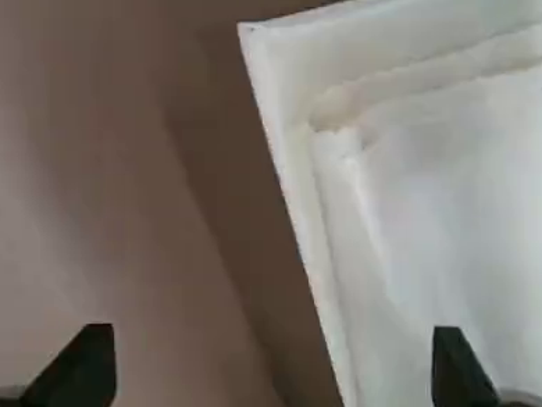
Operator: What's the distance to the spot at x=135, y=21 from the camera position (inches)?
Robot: 7.8in
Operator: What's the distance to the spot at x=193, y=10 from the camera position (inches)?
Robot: 7.8in
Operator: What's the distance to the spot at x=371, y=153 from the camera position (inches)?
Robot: 8.5in
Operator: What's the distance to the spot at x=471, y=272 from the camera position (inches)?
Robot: 9.4in
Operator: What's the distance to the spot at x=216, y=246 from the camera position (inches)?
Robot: 9.2in
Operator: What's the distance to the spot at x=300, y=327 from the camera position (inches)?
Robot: 9.9in
